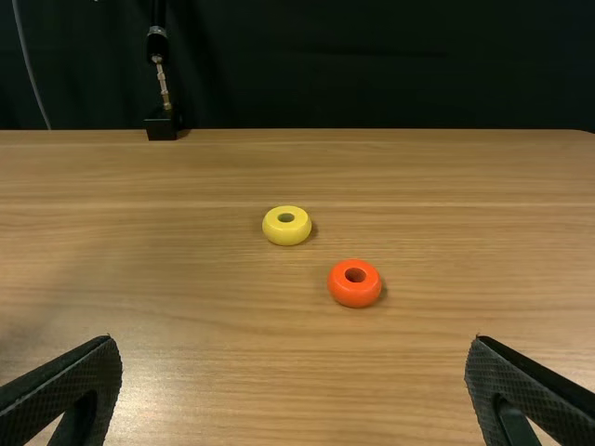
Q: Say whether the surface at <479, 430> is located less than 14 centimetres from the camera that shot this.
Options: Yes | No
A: No
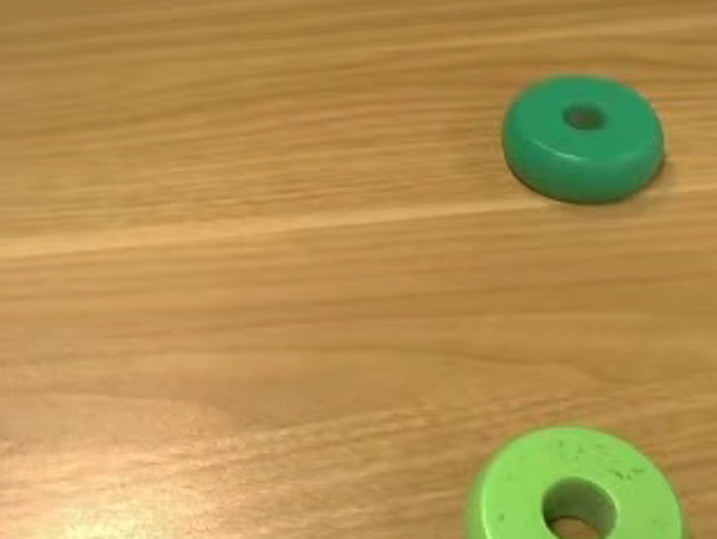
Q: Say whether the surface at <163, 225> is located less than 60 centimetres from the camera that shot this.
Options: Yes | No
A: Yes
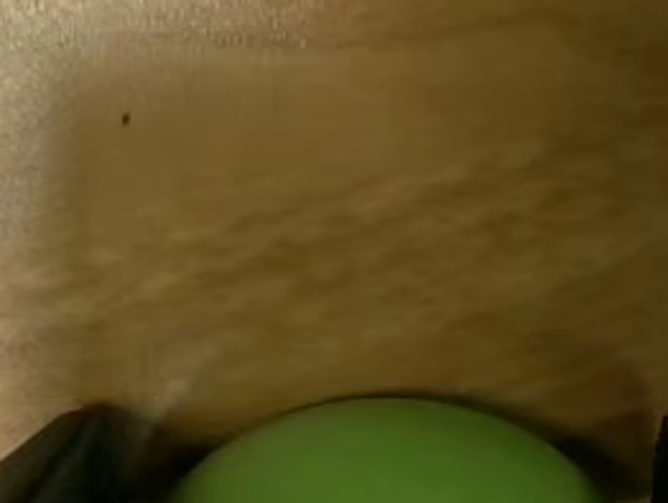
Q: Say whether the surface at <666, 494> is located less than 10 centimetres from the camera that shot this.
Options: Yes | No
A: Yes
